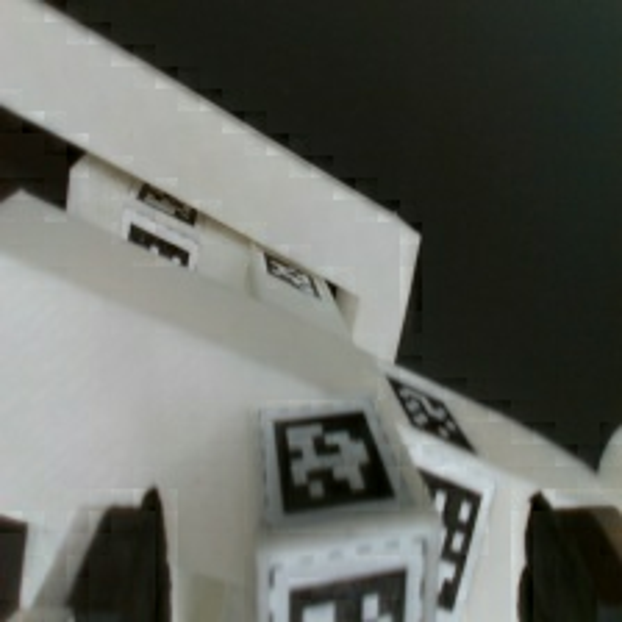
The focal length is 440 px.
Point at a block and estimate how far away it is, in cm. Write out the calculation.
Location: (345, 534)
Edges: (262, 510), (434, 510)
Apparent size = 434 − 262 = 172 px
Real size ≈ 3.0 cm
Distance = focal length × real size / apparent size = 440 × 3.0 / 172 = 7.7 cm
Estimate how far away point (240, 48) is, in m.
0.18
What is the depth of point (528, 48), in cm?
20.3
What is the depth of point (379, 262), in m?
0.18
